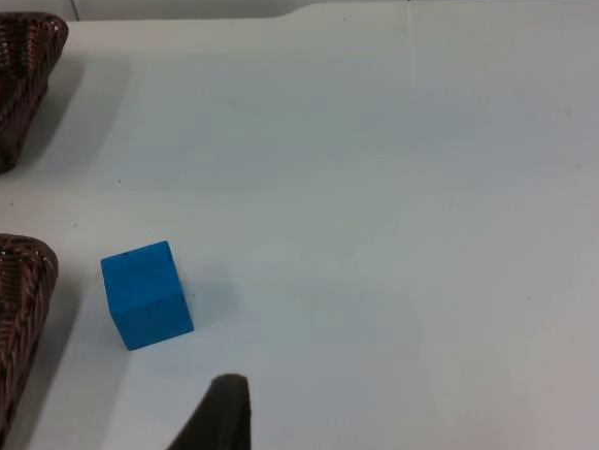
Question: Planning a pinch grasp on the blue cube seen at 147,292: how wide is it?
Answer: 49 millimeters

